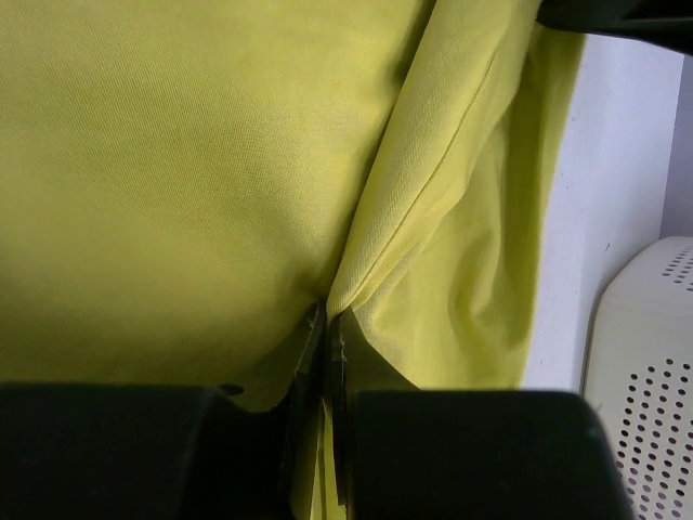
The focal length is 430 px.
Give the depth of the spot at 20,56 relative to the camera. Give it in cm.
7.7 cm.
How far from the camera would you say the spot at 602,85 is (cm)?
The spot at 602,85 sits about 27.9 cm away.
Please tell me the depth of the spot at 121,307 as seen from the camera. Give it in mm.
Approximately 92 mm.
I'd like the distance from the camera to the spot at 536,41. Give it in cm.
I'd say 17.8 cm.
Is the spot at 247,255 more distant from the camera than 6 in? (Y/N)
N
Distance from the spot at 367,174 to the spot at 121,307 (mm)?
That's roughly 80 mm.
